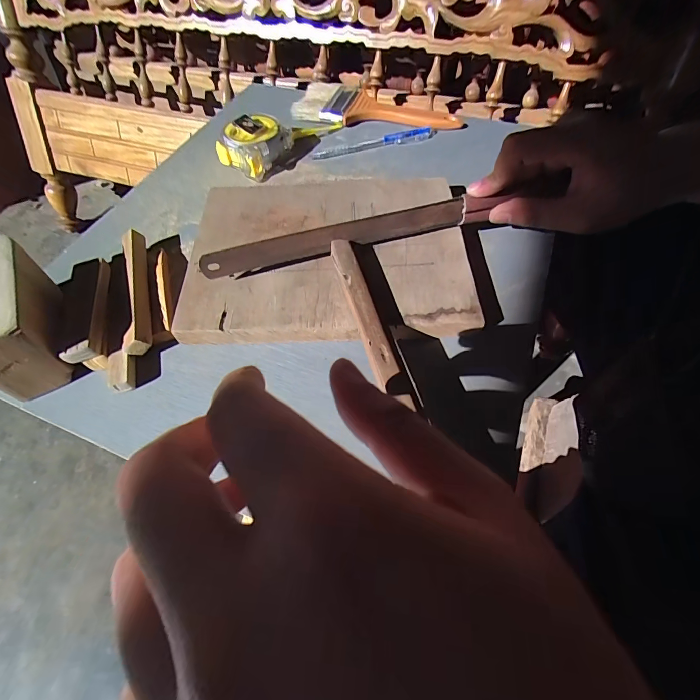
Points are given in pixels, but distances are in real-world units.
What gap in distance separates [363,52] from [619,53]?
1.425ft

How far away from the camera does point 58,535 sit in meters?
0.675

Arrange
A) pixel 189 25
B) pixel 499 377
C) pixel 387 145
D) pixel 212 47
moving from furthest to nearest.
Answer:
pixel 212 47 > pixel 189 25 > pixel 387 145 > pixel 499 377

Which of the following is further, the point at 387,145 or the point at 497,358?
the point at 387,145

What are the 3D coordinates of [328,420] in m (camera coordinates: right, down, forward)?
(-0.014, 0.046, 0.238)

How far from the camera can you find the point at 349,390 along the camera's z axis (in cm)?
11.9

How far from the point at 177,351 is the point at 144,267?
82 millimetres

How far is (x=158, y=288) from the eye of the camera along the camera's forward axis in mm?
287

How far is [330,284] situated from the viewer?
274 millimetres

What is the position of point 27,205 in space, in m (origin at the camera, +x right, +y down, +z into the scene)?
(-1.053, -0.472, 1.195)

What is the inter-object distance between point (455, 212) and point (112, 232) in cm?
30.9

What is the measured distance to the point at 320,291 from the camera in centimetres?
27.1

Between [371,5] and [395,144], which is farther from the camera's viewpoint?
[371,5]

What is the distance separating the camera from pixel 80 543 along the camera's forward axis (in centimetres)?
66.6

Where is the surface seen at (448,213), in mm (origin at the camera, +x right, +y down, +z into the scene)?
(76, -105, 283)

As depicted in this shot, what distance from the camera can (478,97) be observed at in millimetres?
722

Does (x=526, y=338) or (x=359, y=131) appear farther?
(x=359, y=131)

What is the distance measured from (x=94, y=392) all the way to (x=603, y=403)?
0.448 meters

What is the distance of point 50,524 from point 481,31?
1.148 metres

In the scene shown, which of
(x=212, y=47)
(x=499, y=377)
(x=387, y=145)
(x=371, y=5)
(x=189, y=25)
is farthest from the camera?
(x=212, y=47)

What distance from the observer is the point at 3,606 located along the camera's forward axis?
2.035 feet

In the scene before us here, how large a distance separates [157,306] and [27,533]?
0.716m

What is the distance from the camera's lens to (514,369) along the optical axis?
0.824 feet
